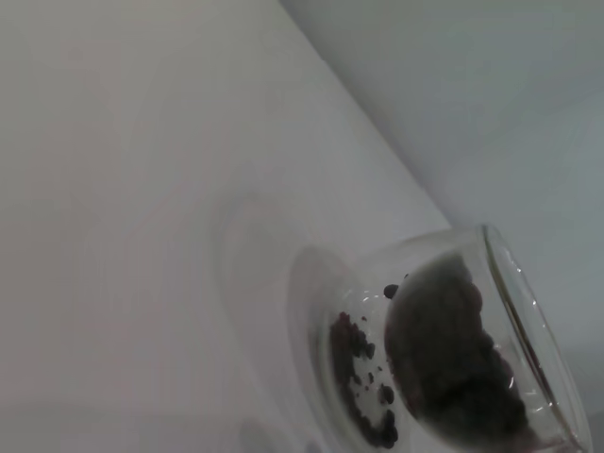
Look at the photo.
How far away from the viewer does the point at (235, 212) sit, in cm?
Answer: 22.8 cm
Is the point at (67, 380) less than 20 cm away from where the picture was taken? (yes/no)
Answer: yes
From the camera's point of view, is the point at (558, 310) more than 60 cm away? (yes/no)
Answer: yes
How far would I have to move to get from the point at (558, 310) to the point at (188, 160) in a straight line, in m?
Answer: 0.713 m
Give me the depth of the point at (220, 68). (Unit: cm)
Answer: 27.4 cm
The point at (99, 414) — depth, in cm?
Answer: 13.4 cm
